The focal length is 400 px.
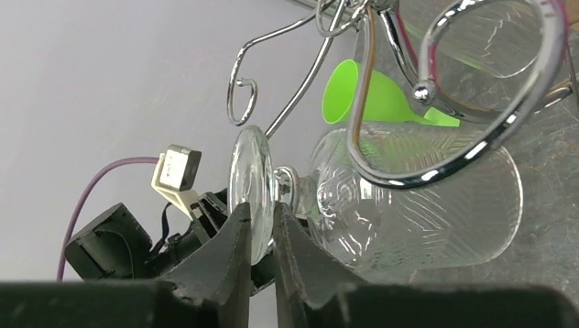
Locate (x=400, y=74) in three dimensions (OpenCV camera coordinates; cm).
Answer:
(18.8, -15.2, 68.4)

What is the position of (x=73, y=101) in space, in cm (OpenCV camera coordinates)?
(-39.0, -11.3, 69.1)

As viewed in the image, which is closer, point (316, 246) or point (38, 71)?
point (316, 246)

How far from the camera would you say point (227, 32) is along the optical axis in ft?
2.705

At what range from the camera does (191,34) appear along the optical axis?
792 mm

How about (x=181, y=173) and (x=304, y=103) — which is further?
(x=304, y=103)

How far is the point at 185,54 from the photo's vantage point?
78.3 centimetres

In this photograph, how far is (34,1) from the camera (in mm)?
676

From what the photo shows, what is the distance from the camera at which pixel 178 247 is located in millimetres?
383

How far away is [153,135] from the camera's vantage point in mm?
745

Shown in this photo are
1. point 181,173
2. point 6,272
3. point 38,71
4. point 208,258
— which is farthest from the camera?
point 38,71

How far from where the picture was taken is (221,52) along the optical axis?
815 millimetres

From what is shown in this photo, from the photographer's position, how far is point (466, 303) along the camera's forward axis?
0.111 feet

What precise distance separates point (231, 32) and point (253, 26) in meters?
0.054

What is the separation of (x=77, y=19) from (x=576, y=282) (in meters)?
0.818

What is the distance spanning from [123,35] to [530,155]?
690 mm

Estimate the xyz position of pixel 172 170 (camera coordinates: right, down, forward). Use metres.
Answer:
(-0.111, 0.007, 0.371)

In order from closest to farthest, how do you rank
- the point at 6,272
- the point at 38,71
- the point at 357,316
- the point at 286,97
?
the point at 357,316 < the point at 6,272 < the point at 38,71 < the point at 286,97

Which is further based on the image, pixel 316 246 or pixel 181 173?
pixel 181 173

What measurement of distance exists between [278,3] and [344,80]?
1.464 feet

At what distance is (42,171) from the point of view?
2.172 feet

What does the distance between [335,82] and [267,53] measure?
369 millimetres

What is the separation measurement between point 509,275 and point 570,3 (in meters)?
0.281
